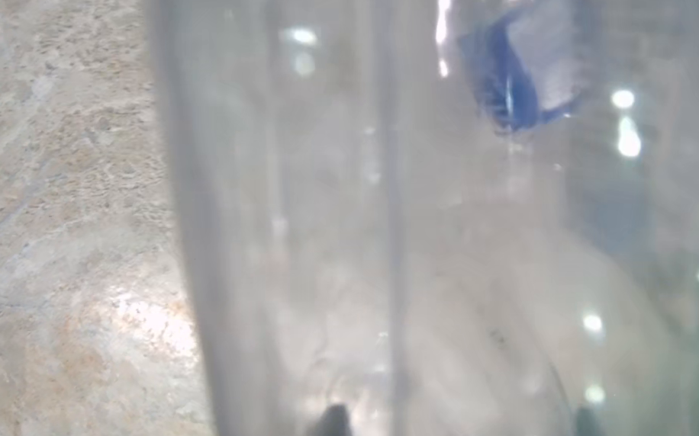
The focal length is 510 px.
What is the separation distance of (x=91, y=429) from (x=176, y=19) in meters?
0.160

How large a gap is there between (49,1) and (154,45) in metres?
0.038

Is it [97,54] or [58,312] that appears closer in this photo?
[97,54]

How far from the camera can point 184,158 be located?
0.228 meters

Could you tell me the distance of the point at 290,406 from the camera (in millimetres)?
249

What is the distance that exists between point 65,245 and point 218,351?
0.072 meters

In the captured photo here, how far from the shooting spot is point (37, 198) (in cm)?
22.8

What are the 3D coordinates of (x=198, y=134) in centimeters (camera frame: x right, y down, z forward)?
(-6.0, -3.4, 22.5)

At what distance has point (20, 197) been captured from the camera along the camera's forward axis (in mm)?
228

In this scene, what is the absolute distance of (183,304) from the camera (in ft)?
0.783

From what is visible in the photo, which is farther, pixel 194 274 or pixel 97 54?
pixel 194 274

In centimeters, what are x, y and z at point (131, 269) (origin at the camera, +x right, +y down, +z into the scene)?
(-8.5, 1.7, 23.5)

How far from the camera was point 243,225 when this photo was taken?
23.4 centimetres

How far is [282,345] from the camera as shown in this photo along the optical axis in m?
0.244

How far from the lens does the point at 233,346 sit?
24.4 centimetres

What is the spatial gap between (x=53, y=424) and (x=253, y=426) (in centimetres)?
7.7
